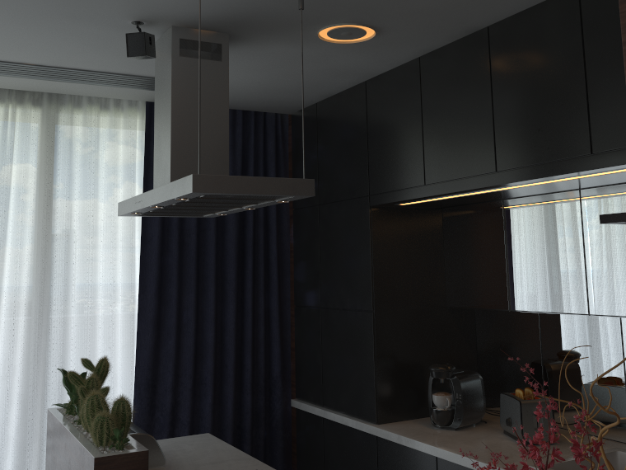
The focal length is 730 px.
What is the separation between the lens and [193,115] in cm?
297

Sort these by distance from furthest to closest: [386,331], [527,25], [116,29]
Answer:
[386,331] → [116,29] → [527,25]

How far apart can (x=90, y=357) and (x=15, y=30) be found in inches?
74.9

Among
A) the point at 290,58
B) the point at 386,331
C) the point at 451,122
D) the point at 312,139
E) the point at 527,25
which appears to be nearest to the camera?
the point at 527,25

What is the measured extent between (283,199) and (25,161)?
6.67ft

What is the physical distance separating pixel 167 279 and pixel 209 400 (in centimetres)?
74

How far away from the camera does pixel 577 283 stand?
10.5 ft

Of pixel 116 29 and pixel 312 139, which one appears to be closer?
pixel 116 29

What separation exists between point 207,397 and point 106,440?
1787 millimetres

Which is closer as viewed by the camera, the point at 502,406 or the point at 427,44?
the point at 427,44

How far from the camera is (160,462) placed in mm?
3123

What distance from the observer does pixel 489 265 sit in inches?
146

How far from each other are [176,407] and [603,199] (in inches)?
104

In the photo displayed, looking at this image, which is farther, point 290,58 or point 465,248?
point 465,248

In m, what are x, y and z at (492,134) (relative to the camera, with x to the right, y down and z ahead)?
(0.75, -0.42, 2.98)

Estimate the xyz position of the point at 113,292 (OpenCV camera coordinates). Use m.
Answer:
(-1.13, 0.32, 4.23)

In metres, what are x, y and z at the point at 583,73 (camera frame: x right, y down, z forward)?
(0.97, -0.58, 2.54)

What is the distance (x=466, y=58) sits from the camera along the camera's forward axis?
3116 mm

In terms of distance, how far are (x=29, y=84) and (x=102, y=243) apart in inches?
38.8

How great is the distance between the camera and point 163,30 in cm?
301

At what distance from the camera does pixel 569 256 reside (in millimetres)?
3240

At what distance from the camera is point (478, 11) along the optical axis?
9.24 ft

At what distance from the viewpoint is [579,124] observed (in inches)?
101
